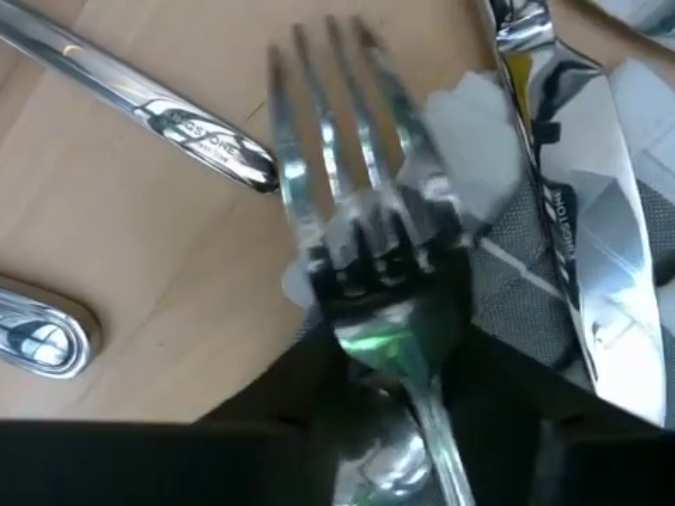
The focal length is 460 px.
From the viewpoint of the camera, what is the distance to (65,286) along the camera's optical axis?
4.12 inches

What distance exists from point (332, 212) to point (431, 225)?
0.018 m

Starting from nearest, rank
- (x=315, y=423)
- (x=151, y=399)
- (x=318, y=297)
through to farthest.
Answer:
(x=315, y=423)
(x=318, y=297)
(x=151, y=399)

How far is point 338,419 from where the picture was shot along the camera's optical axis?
0.273 ft

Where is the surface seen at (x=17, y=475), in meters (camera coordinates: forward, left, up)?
(0.035, 0.025, -0.017)

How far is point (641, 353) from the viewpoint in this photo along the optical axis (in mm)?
103

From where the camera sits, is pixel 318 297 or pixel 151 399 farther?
pixel 151 399

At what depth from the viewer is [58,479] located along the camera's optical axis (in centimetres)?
3.5

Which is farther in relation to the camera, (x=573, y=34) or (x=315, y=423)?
(x=573, y=34)

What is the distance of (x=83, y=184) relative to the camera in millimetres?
97

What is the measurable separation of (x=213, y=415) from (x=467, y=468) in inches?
1.92

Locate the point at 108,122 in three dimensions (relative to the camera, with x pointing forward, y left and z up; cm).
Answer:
(9.4, 4.7, 2.7)

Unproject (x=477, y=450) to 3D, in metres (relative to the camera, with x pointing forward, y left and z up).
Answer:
(0.077, -0.024, -0.034)

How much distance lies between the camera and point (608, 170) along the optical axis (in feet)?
0.305

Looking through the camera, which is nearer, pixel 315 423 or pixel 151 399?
pixel 315 423

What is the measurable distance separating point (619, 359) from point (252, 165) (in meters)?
0.093

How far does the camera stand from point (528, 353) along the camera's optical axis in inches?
4.12

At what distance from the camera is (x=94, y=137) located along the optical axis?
0.310ft

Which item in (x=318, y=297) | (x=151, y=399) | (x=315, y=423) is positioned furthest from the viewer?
(x=151, y=399)

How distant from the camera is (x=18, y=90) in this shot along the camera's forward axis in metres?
0.092

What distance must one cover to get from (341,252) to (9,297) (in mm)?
78

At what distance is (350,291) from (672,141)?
0.240 feet
